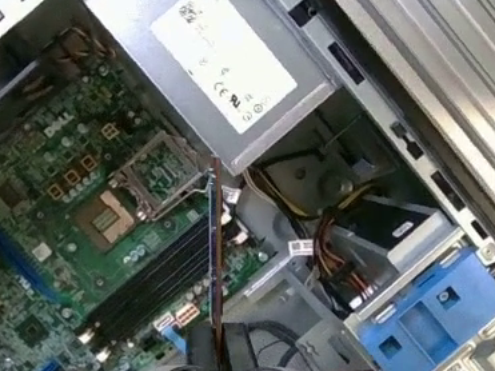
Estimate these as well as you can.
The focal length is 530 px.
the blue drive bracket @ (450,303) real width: 1.7 in
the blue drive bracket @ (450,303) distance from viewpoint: 11.8 in
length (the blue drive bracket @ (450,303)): 3.1 in
